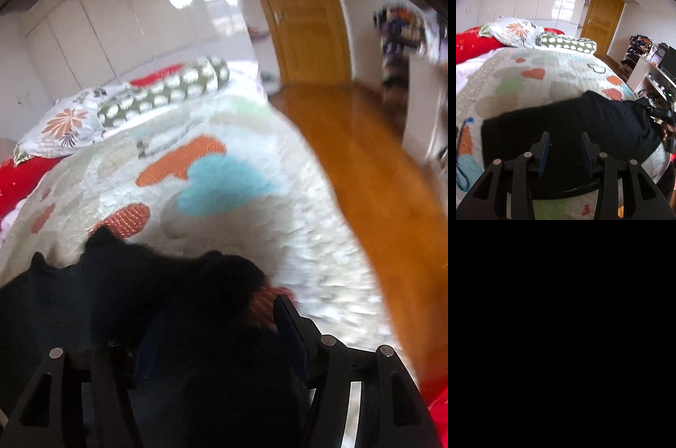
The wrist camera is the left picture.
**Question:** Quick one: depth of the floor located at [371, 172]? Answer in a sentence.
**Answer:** From the viewpoint of this photo, the floor located at [371, 172] is 902mm away.

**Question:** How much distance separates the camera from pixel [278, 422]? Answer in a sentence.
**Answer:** Pixel [278, 422] lies at roughly 71mm from the camera.

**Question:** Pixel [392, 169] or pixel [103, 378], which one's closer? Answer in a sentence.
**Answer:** Of pixel [103, 378] and pixel [392, 169], the camera is closer to pixel [103, 378].

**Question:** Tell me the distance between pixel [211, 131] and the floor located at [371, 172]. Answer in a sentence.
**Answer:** As the crow flies, pixel [211, 131] to the floor located at [371, 172] is 1007mm.

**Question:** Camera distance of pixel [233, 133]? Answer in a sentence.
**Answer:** Measured from the camera, pixel [233, 133] is 277mm away.

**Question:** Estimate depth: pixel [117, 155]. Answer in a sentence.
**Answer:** The camera is separated from pixel [117, 155] by 371mm.

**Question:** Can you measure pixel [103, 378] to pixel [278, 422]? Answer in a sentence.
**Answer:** The segment joining pixel [103, 378] and pixel [278, 422] has a length of 89mm.

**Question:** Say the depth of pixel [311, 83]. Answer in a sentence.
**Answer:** The photo places pixel [311, 83] at a depth of 2092mm.

